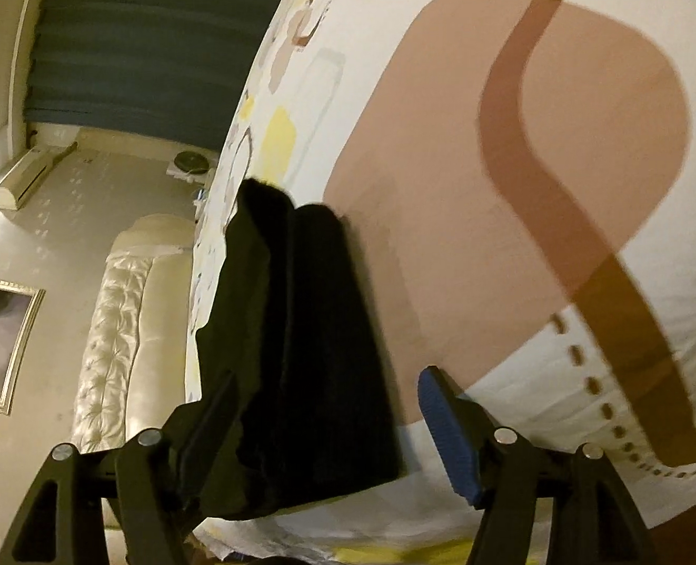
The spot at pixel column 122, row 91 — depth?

203.7 cm.

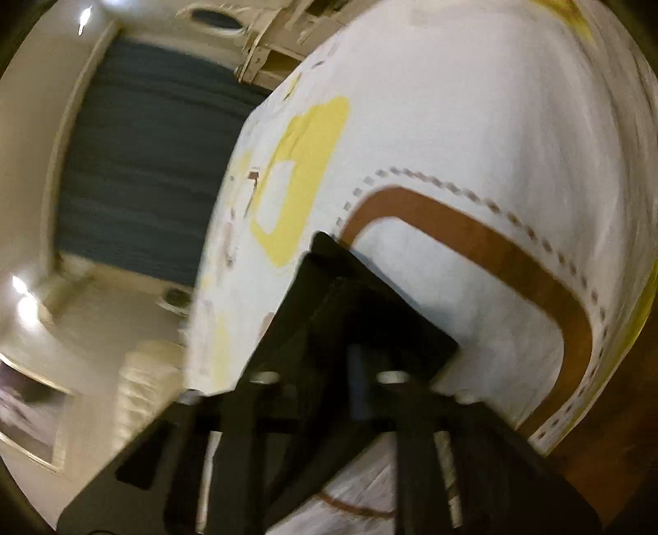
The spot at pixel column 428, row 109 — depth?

13.9 cm.

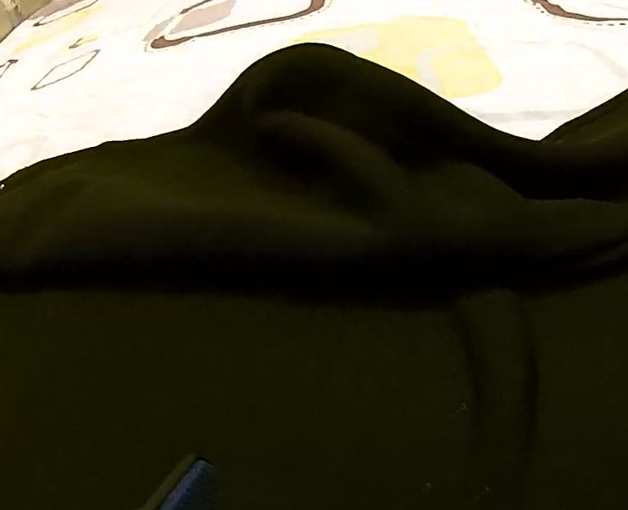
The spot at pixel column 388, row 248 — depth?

20.7 cm.

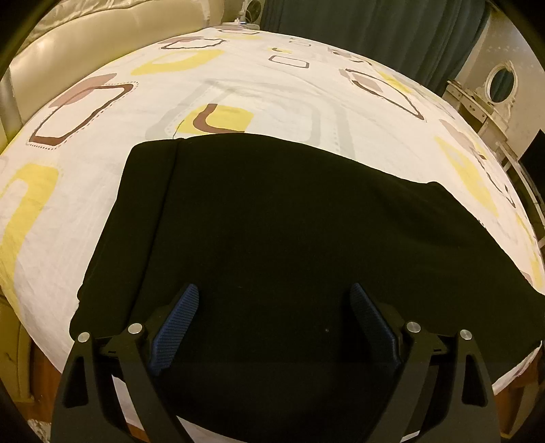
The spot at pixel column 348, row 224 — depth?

14.6 cm.

